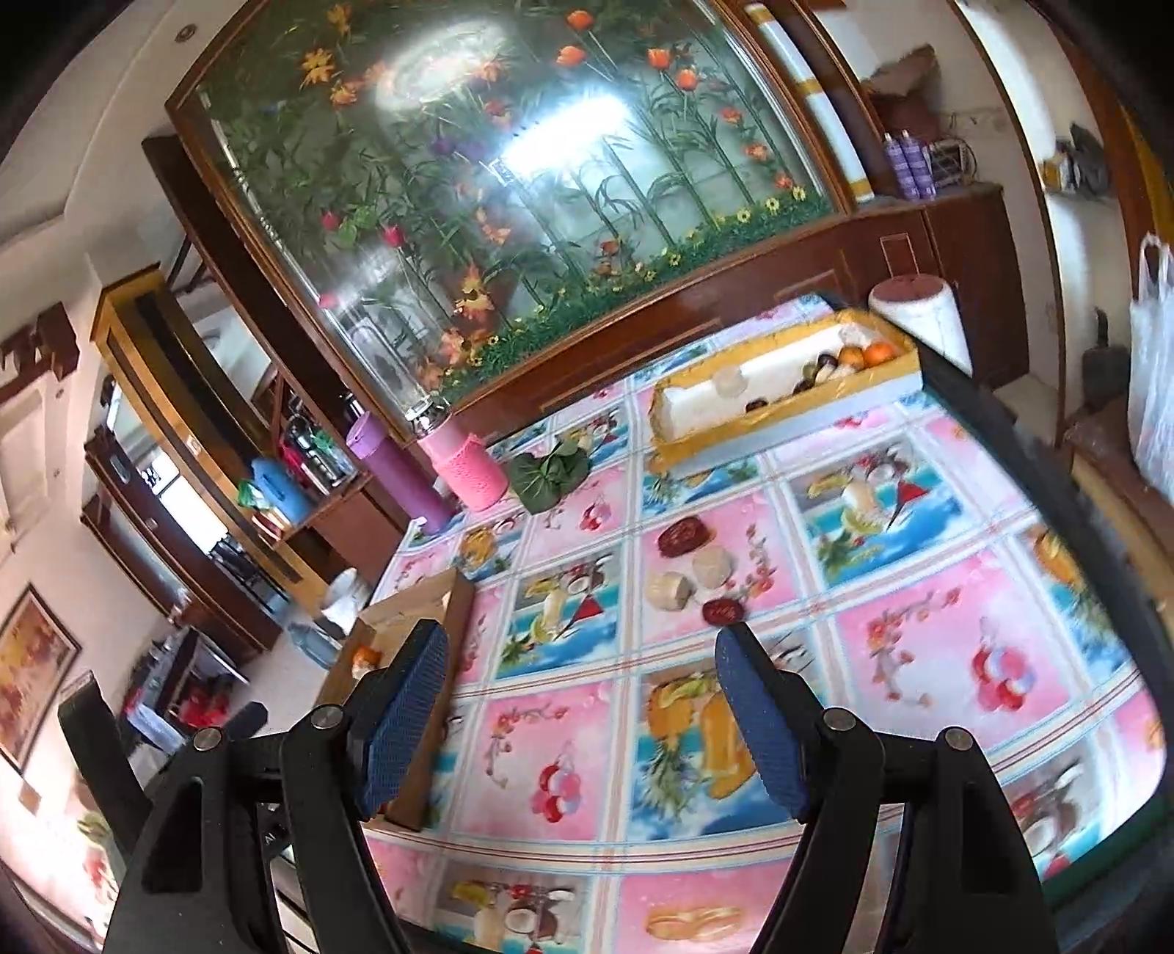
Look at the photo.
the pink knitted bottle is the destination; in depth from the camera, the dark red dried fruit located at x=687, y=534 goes farther
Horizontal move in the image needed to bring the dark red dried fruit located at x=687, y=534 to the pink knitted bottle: left.
